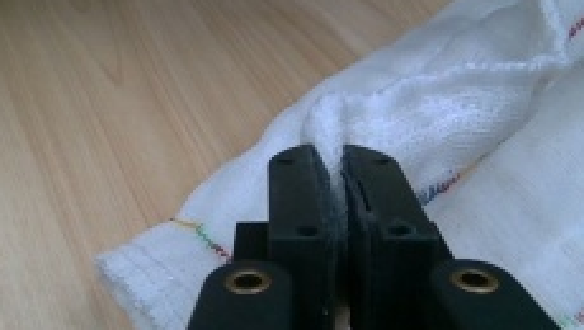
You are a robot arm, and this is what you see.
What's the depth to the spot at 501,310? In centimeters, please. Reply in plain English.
Looks like 6.5 cm.
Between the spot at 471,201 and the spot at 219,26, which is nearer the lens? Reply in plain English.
The spot at 471,201 is in front.
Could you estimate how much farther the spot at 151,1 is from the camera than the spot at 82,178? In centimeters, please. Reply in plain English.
Around 5.8 cm deeper.
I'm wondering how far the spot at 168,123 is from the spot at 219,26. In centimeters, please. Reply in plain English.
About 6.1 cm, straight-line.
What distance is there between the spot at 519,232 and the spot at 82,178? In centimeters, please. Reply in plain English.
Around 16.7 cm, point to point.
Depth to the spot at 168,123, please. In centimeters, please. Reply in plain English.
22.6 cm or so.
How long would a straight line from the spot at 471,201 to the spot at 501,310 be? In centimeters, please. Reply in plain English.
I get 15.9 cm.
